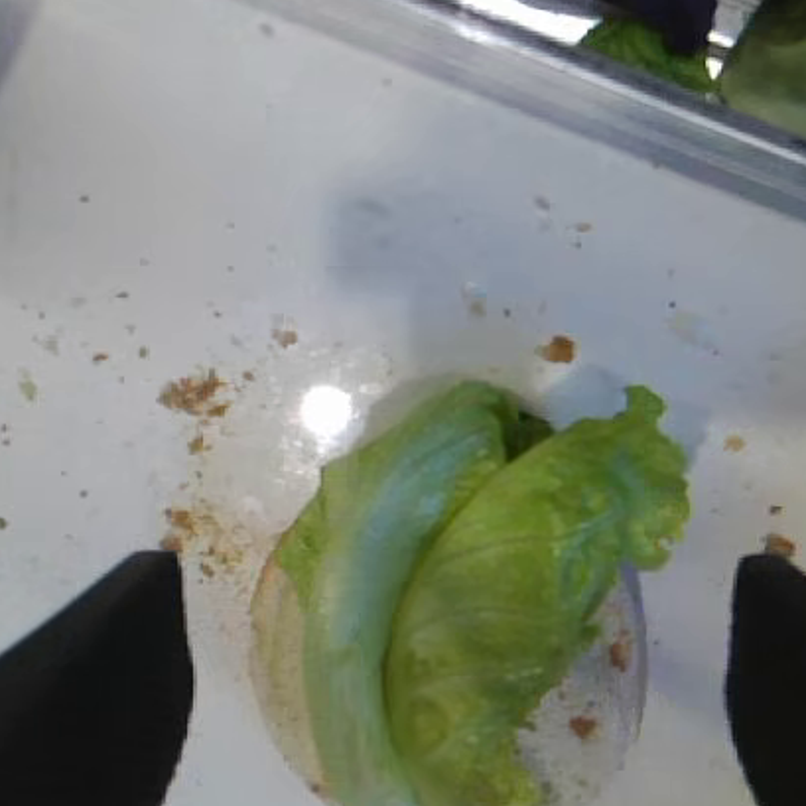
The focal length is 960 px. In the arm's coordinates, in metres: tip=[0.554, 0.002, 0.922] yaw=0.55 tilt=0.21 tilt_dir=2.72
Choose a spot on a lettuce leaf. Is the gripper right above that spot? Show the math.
Lettuce leaf: at (491, 623)
Spot straight below the gripper: (499, 457)
Error right in the image ≈ 0.000 m
Error up in the image ≈ -0.031 m
Image right, in the arm's axes = (cos(yaw), sin(yaw)) = (cos(0.55), sin(0.55)) = (0.853, 0.523)
Image up, in the arm's axes = (-sin(yaw), cos(yaw)) = (-0.523, 0.853)
Move = error right × image right + error up × image up = 0.000 × (0.853, 0.523) + (-0.031) × (-0.523, 0.853) = (0.016, -0.026) m
Goal = tip + move = (0.554, 0.002) + (0.016, -0.026) = (0.570, -0.024) m
Length of the move = √(0.016² + (-0.026)²) = 0.031 m
Lined up (within 0.02 m)? 0.031 ≥ 0.02, so no
